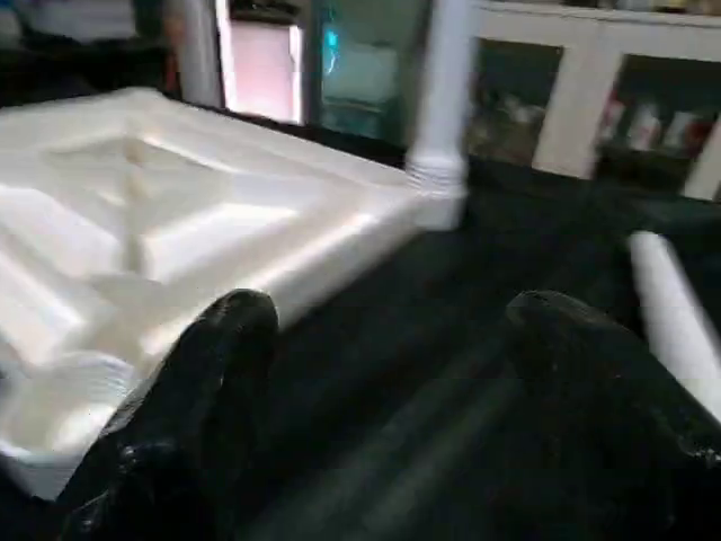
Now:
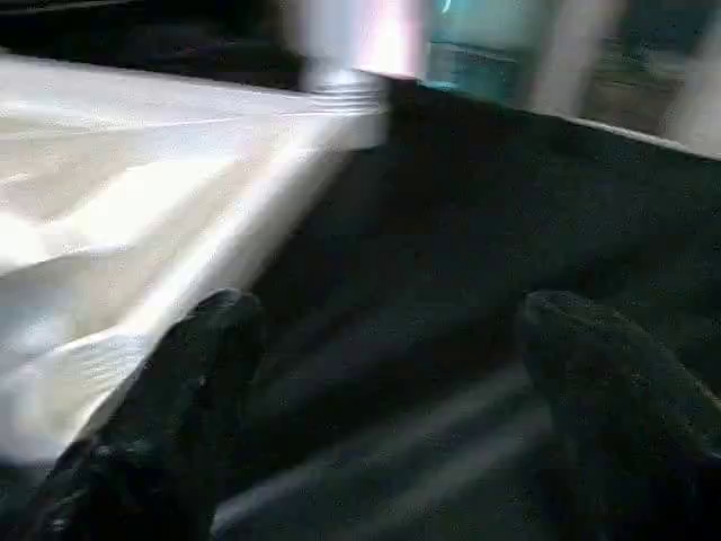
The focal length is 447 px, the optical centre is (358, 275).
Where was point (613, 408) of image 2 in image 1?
on the gripper
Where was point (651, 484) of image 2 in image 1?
on the gripper
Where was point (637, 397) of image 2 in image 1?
on the gripper
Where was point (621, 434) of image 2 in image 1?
on the gripper
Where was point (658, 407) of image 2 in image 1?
on the gripper
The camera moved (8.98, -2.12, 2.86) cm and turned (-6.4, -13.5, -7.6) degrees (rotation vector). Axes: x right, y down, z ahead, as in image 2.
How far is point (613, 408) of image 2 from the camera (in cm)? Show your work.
Match in image 1: it moves with the camera, so can't triangulate
Depth by eye ≈ 6.8 cm
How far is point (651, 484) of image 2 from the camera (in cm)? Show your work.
Match in image 1: it moves with the camera, so can't triangulate
Depth by eye ≈ 6.2 cm
